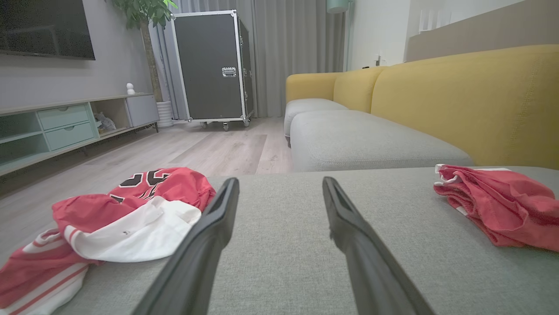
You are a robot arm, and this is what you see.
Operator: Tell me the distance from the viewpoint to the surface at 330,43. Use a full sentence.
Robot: The distance from the camera to the surface at 330,43 is 338.7 centimeters.
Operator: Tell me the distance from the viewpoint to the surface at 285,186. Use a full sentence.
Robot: The distance from the camera to the surface at 285,186 is 42.0 centimeters.
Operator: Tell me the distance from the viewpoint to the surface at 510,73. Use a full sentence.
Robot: The distance from the camera to the surface at 510,73 is 61.2 centimeters.
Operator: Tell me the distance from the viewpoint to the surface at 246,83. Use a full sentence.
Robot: The distance from the camera to the surface at 246,83 is 280.9 centimeters.
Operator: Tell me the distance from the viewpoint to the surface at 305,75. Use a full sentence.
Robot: The distance from the camera to the surface at 305,75 is 279.0 centimeters.
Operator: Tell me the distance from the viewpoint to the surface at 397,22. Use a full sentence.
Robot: The distance from the camera to the surface at 397,22 is 178.6 centimeters.
